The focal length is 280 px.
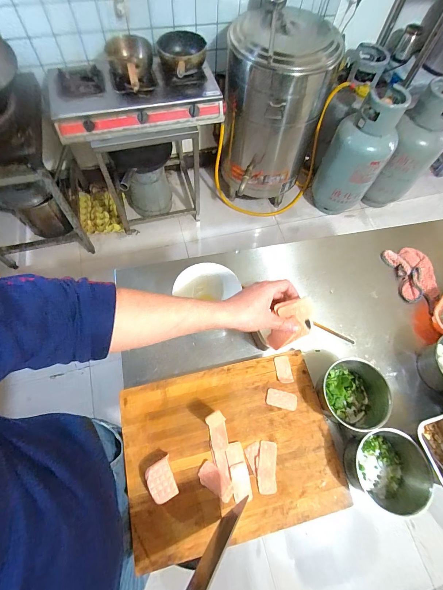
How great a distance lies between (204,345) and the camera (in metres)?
0.653

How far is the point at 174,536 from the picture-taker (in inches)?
19.36

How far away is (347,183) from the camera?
5.260 feet

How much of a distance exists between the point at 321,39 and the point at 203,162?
99.4cm

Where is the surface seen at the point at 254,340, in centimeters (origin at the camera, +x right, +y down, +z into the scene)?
(7.8, 10.6, 67.1)

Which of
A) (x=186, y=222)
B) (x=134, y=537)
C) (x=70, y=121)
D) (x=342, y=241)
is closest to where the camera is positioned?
(x=134, y=537)

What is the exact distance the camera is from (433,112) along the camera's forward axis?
1421 mm

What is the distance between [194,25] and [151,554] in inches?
73.36

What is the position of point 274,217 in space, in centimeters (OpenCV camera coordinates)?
(35.2, -51.6, 188.4)

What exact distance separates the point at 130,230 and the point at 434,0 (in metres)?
1.915

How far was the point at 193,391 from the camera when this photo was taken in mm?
598

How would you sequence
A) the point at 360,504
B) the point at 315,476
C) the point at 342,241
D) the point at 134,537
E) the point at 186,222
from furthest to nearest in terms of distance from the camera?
the point at 186,222 > the point at 360,504 > the point at 342,241 > the point at 315,476 > the point at 134,537

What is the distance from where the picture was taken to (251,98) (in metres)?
1.309

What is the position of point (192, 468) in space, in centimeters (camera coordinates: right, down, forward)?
(-5.4, 32.8, 53.8)

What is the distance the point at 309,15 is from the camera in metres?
1.255

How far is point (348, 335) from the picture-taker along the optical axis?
26.86 inches

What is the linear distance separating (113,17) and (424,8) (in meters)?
1.492

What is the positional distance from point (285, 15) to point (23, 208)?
1.541 metres

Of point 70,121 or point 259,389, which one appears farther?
point 70,121

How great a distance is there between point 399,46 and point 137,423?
2.180m

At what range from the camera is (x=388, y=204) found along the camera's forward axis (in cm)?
189.2

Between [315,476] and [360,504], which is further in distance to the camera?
[360,504]
